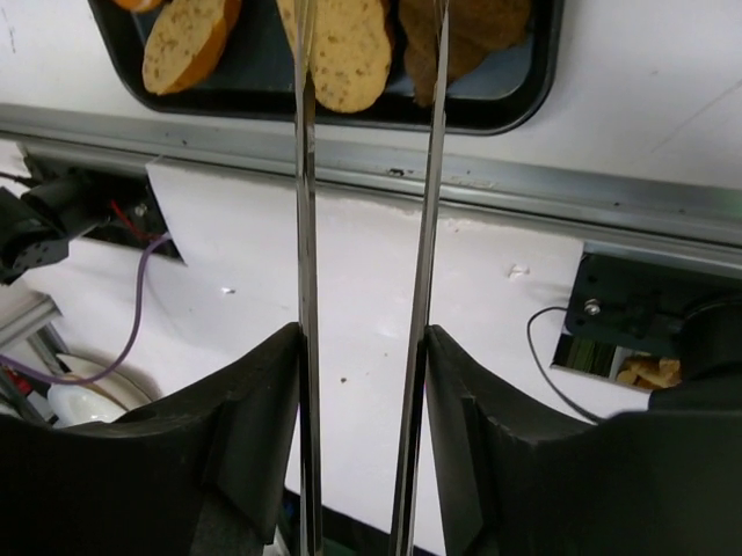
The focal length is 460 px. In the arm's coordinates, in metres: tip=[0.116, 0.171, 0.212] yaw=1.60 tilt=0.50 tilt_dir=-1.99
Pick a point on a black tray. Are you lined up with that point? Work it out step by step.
Black tray: pixel (490, 101)
Where the gripper would land: (511, 135)
Offset right in the image: about -0.015 m
Offset up in the image: about 0.019 m
Image right, in the arm's axes = (cos(yaw), sin(yaw)) = (cos(1.60), sin(1.60)) = (-0.029, 1.000)
Image up, in the arm's axes = (-sin(yaw), cos(yaw)) = (-1.000, -0.029)
Move = offset right * image right + offset up * image up = -0.015 * (-0.029, 1.000) + 0.019 * (-1.000, -0.029) = (-0.019, -0.016) m
New position = tip + move = (0.116, 0.171) + (-0.019, -0.016) = (0.097, 0.155) m
Length of the move = sqrt((-0.019)^2 + (-0.016)^2) = 0.025 m
Lined up (within 0.02 m)? 0.025 >= 0.02, so no
